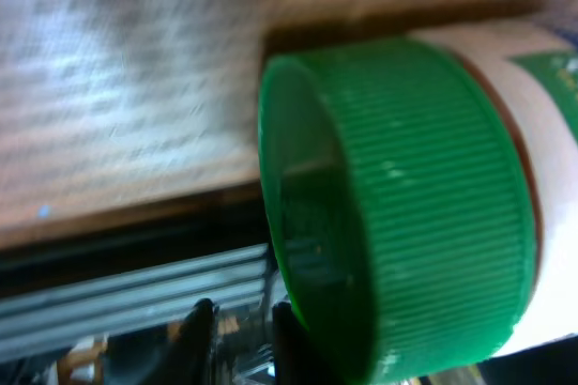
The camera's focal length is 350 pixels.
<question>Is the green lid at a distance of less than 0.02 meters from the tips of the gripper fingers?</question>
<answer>no</answer>
